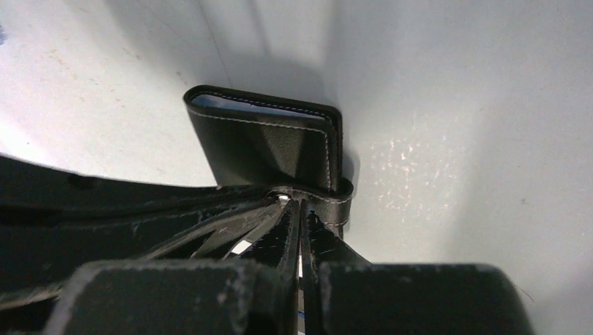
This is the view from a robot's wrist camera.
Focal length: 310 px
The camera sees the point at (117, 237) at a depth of 10.0 centimetres.
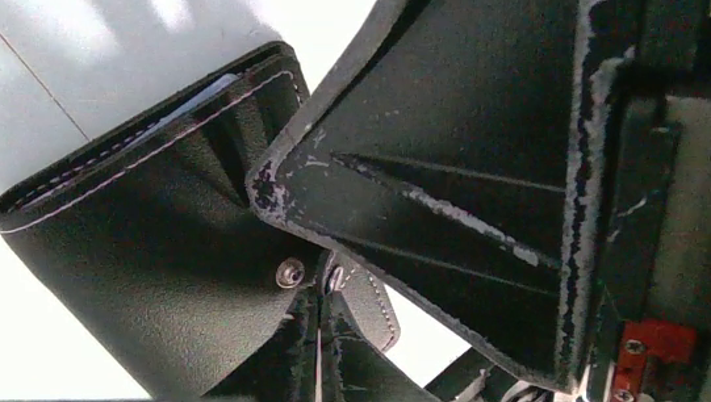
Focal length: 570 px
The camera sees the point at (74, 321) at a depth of 13.9 centimetres.
